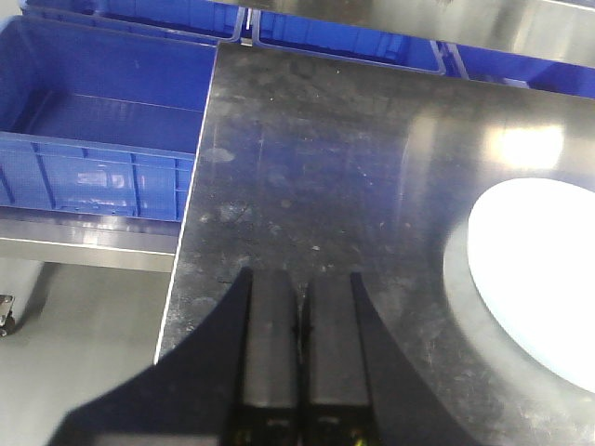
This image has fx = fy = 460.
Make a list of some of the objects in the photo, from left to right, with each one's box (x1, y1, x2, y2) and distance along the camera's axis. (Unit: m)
blue plastic crate: [0, 17, 216, 221]; 0.954 m
white plate: [468, 178, 595, 392]; 0.365 m

